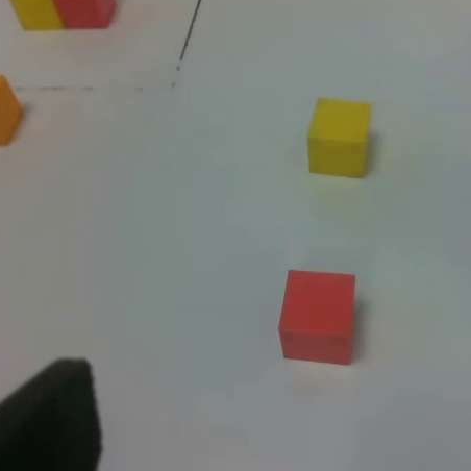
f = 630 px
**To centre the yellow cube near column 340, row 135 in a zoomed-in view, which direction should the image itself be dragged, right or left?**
left

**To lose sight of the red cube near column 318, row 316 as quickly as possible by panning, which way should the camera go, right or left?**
left

